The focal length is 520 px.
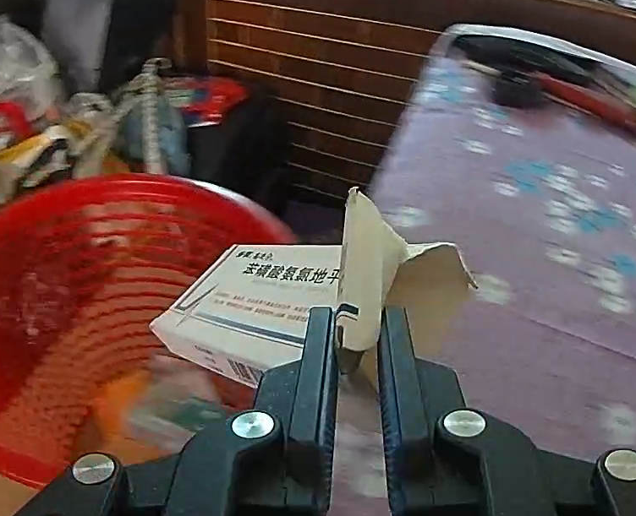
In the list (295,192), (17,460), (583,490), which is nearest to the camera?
(583,490)

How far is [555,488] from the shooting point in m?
0.070

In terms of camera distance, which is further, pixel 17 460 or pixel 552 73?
pixel 552 73

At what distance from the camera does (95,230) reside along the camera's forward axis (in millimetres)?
314

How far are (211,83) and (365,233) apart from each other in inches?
39.66

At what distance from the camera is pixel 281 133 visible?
3.668 ft

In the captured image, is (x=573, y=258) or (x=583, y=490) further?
(x=573, y=258)

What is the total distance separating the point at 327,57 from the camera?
1.003 metres

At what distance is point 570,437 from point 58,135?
864mm

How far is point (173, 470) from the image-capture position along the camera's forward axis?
0.078 m

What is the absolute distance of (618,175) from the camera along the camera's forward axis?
42.3 centimetres

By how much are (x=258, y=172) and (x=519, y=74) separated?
62.4cm

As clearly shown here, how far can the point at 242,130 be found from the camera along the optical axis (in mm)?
972

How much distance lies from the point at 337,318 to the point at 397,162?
1.071ft

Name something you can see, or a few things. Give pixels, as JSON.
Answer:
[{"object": "red mesh basket", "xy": [49, 294]}, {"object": "torn white medicine box", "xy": [260, 311]}]

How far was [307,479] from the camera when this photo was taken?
7.9 cm

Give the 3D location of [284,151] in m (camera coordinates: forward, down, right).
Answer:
(1.154, -0.238, -0.076)

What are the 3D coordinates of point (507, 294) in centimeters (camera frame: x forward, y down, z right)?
(30.0, 2.4, 11.4)
